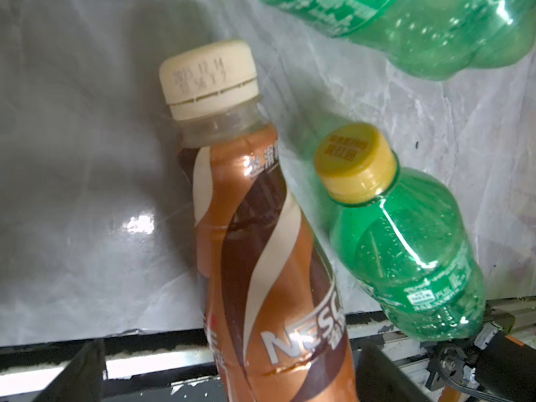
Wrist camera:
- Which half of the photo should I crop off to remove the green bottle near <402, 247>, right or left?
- right
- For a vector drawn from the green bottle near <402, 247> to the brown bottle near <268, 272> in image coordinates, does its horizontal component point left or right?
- left
